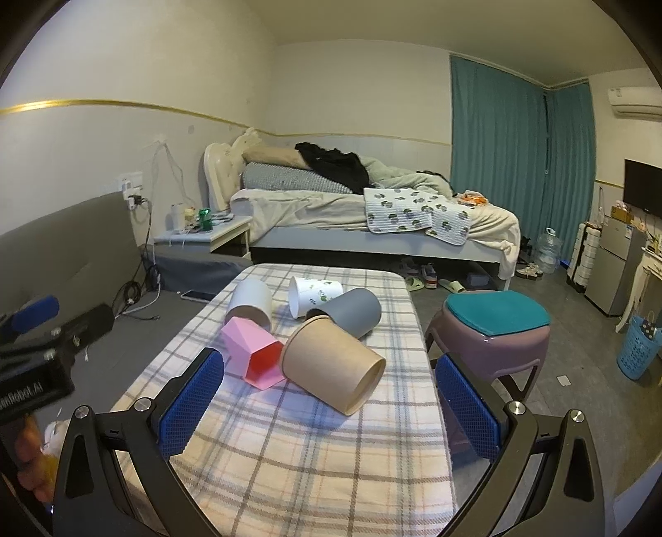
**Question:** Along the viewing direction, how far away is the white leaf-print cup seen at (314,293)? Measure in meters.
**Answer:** 0.413

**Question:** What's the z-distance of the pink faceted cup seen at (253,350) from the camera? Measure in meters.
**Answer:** 0.262

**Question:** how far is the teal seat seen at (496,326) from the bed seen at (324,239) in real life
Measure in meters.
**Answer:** 1.202

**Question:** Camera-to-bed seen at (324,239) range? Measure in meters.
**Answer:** 1.553

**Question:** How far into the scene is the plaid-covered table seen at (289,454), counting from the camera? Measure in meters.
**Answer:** 0.203

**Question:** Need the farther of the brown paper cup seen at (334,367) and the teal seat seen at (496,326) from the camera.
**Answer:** teal seat

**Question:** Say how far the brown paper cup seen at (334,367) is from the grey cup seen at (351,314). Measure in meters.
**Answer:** 0.116

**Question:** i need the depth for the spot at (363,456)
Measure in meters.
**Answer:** 0.202

